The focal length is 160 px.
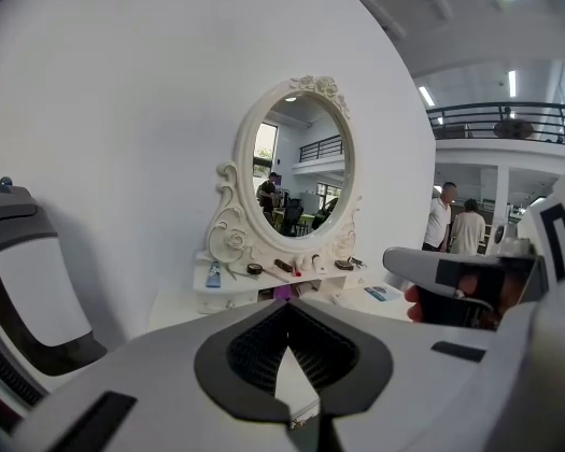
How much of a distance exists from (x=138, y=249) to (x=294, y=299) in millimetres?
528

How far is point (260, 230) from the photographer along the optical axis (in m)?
0.519

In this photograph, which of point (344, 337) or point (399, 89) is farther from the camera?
point (399, 89)

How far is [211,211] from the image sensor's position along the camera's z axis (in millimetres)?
473

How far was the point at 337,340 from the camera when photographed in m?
0.064

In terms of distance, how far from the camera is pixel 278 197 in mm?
576

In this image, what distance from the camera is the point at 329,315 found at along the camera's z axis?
0.264ft

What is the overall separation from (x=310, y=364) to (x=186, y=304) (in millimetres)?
460

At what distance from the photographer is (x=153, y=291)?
430mm

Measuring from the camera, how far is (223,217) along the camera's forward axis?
0.470 m

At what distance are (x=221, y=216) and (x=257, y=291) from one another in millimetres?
244

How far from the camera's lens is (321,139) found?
0.605 meters

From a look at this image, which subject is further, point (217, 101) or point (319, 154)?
point (319, 154)

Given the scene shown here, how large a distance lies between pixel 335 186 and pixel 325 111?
32.4 cm

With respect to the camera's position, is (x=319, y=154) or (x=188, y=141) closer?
(x=188, y=141)

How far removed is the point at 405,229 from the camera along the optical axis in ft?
3.524

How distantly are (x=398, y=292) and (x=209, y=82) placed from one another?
110.0 cm

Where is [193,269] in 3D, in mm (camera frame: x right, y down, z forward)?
(-289, 142, 481)

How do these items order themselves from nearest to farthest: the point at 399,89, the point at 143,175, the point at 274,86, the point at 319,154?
the point at 143,175
the point at 274,86
the point at 319,154
the point at 399,89

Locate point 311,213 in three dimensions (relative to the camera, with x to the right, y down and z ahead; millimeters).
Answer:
(120, -51, 661)

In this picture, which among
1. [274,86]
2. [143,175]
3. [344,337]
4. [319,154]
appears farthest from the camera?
[319,154]

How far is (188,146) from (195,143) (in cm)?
2.1

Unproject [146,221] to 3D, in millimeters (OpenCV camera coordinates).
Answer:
(-392, -12, 392)
